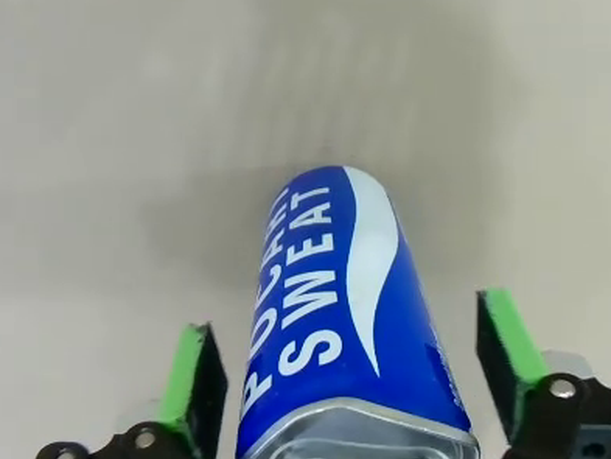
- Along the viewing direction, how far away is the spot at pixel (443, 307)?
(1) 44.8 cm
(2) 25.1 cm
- 2
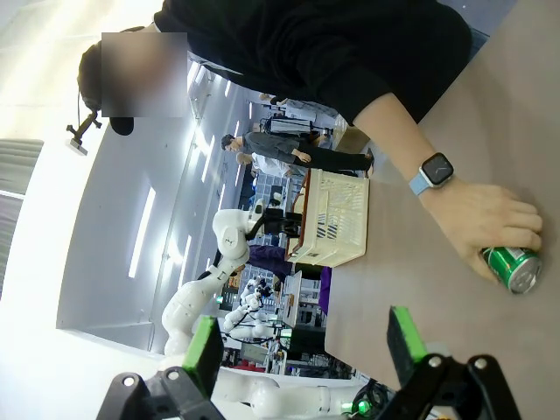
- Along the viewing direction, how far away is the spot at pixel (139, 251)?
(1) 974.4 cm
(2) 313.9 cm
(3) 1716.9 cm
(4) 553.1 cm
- 2
